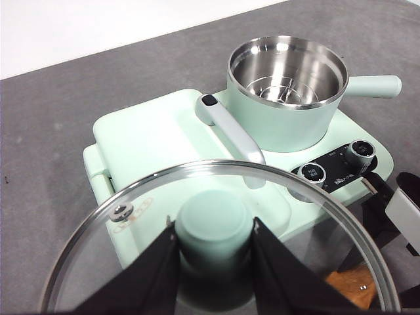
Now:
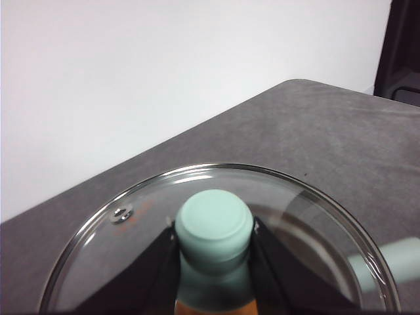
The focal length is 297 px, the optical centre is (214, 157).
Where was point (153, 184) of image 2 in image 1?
moved
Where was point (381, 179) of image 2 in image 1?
[400, 70]
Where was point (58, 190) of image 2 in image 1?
[154, 35]
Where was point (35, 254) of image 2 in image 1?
[143, 70]
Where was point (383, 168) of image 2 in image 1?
[405, 64]
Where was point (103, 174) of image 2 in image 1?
[186, 31]
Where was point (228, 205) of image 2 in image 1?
moved
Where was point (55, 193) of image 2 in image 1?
[152, 36]
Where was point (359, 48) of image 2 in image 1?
out of view
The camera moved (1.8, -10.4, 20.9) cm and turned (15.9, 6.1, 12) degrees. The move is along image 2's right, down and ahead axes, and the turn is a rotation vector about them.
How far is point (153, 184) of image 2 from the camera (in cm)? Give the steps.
Same point in image 1: it moved, so can't triangulate
Depth by eye ~ 19.3 cm
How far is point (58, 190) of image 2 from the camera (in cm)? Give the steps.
Same point in image 1: (154, 35)
Lens distortion: small
With the camera's turn undone = (154, 35) rotated by (-15.9, -6.1, -12) degrees = (110, 138)
Parallax in x = 110 - 58 = 52 px
Pixels from centre = 110 - 214 = -104 px
Depth = (focal length * move right - pixels from centre * move ahead) / parallax = (297 * 1.8 - (-104) * 20.9) / 52 = (534.6 - (-2173.6)) / 52 = 2708.2 / 52 = 52.1 cm
